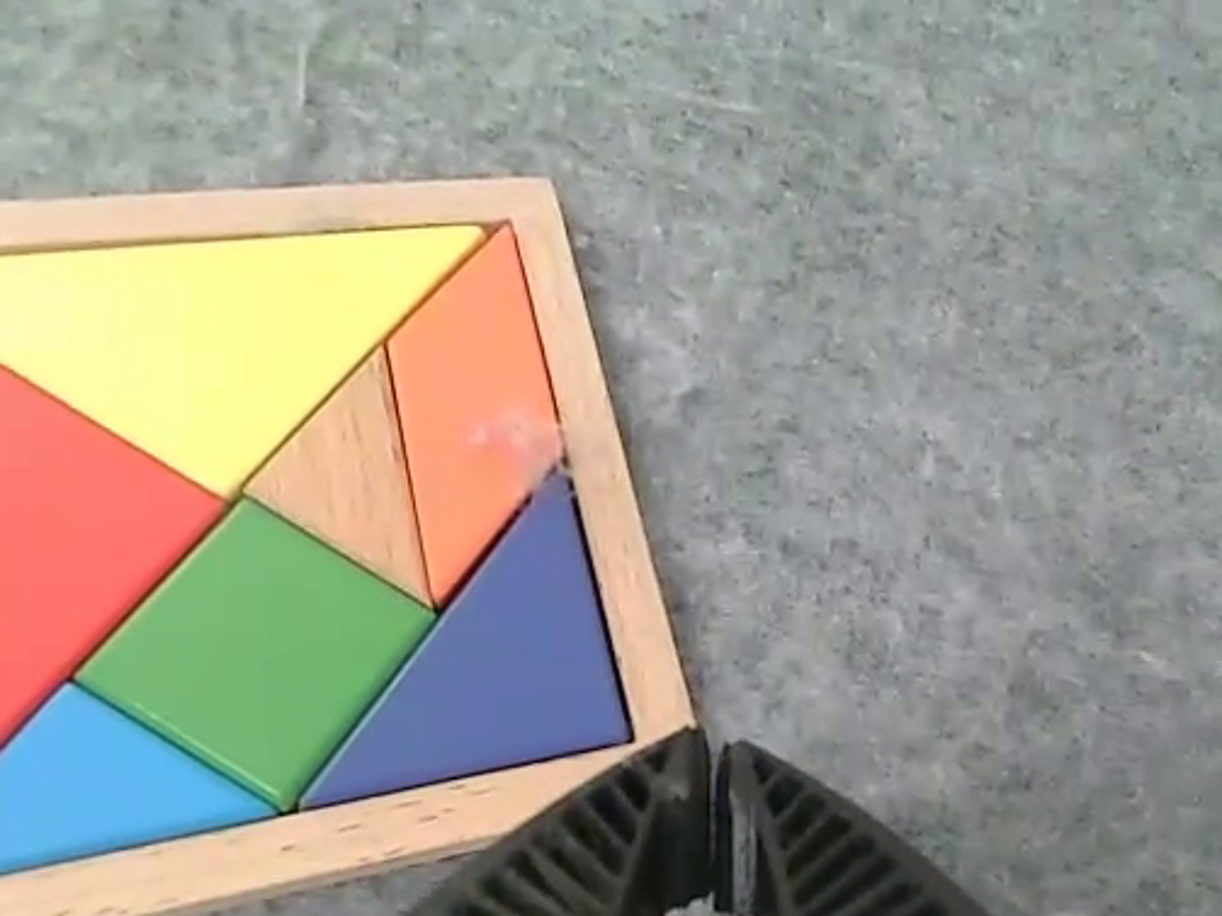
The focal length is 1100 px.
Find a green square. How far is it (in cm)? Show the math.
Position in the image: (268, 642)
Opposite edges: (190, 750), (321, 543)
Size in the image = √((321 - 190)² + (750 - 543)²) = 245 px
Real size ≈ 3.6 cm
Depth = focal length × real size / size in the image = 1100 × 3.6 / 245 = 16.2 cm
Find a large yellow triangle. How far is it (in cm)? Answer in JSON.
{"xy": [197, 351], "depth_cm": 18.6}
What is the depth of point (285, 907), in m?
0.159
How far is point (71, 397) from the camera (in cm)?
17.7
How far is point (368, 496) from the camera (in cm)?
18.2
